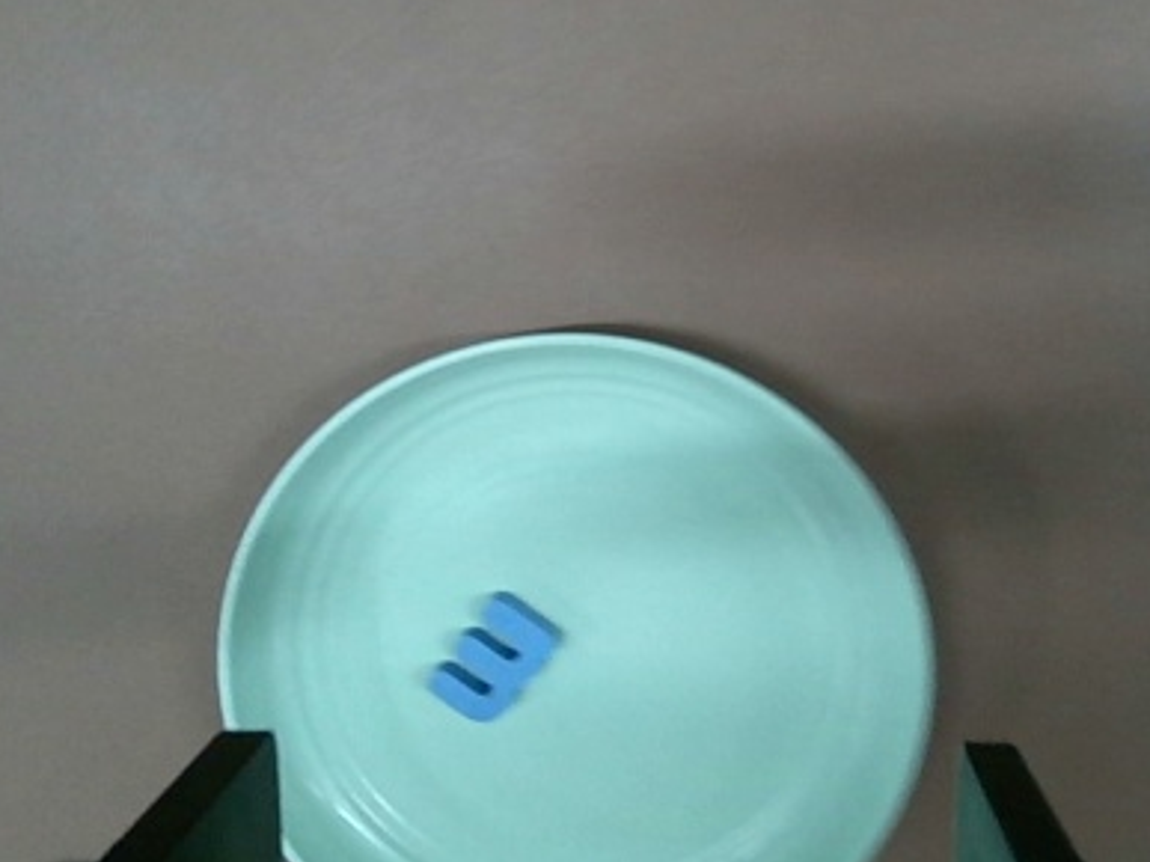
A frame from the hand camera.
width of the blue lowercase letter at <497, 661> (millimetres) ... 25
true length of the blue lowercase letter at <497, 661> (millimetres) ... 37
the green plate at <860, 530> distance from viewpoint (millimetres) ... 322
